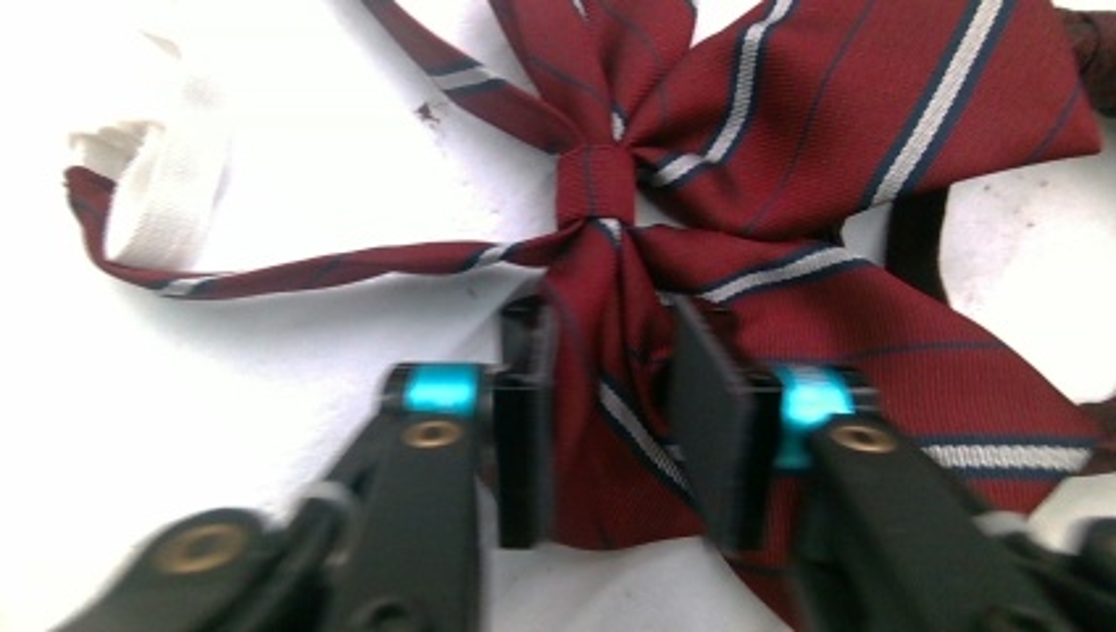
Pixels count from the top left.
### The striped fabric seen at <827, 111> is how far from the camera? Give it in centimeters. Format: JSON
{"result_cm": 9.9}

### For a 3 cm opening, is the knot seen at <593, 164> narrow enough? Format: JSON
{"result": true}

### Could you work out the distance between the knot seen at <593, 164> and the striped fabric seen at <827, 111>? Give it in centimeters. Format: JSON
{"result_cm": 4.2}

